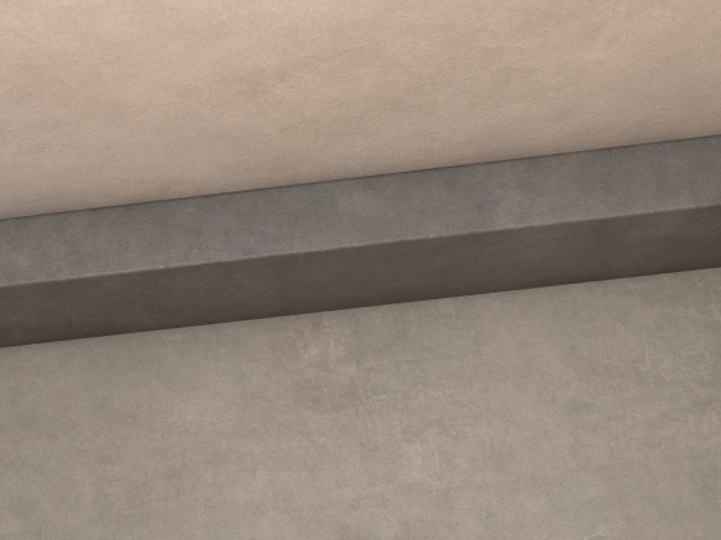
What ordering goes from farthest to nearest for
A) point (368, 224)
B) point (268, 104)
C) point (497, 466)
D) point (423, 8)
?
point (497, 466) → point (368, 224) → point (268, 104) → point (423, 8)

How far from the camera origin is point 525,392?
5.20 metres

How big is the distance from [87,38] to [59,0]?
210 mm

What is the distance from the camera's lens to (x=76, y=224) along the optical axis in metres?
4.67

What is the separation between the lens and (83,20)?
11.5 feet

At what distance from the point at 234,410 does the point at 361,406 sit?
57 cm

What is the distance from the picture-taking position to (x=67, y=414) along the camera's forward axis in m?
5.13

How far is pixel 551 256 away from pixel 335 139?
3.85 ft

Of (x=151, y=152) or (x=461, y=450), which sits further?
(x=461, y=450)

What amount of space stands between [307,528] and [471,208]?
5.08 ft

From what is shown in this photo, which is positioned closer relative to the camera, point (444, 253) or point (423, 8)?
point (423, 8)

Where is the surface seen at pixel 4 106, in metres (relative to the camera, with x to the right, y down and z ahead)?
(-1.20, -0.55, 3.88)

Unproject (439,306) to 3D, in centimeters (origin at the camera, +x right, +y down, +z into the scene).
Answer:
(36, 17, 534)

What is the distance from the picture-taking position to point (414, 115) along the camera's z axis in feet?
14.2

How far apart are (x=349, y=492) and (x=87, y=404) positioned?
4.15ft

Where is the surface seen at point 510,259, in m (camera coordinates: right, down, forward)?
(0.63, -0.04, 4.99)

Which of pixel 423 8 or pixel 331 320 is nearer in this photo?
pixel 423 8

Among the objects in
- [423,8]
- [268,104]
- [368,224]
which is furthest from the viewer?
[368,224]

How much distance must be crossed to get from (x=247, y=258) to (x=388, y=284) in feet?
2.47

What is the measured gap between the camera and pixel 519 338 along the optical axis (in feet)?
17.4

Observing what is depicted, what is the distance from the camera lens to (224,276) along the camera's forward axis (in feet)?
15.6

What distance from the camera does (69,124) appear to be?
405 centimetres

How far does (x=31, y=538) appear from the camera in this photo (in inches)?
194
